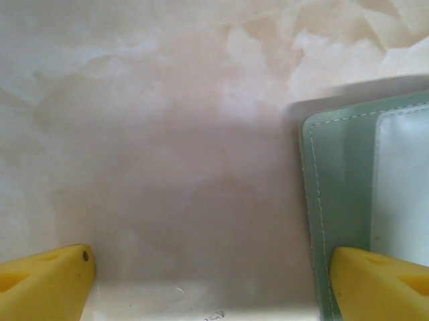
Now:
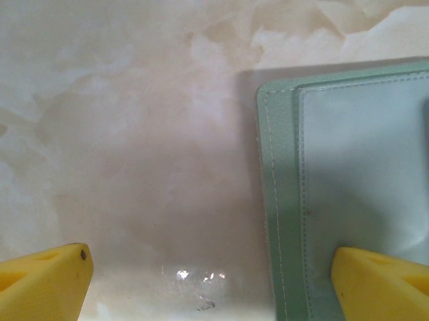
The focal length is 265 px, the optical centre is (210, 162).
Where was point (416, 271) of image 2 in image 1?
on the gripper
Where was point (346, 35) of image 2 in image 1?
[388, 49]
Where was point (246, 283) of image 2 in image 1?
[259, 294]
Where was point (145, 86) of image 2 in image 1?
[172, 77]
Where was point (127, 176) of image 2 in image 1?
[141, 175]
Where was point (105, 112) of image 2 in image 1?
[122, 101]
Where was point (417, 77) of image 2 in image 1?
out of view
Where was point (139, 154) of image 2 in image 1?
[157, 152]
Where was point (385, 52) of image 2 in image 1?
[423, 71]
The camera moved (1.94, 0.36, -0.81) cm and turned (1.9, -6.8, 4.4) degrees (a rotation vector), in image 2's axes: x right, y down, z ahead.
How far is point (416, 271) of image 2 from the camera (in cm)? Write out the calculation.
Match in image 1: it moves with the camera, so can't triangulate
Depth ≈ 7.2 cm
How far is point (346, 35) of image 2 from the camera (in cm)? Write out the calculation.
Match in image 1: (388, 49)
Lens distortion: small
Without the rotation = (388, 49) rotated by (-1.9, 6.8, -4.4) degrees = (425, 34)
Parallax in x = 425 − 346 = 79 px
Pixels from centre = 425 − 210 = 215 px
Depth = (focal length × move right − pixels from centre × move ahead) / parallax = (265 × 1.94 − 215 × (-0.81)) / 79 = (514.1 − (-174.15)) / 79 = 688.25 / 79 = 8.7 cm
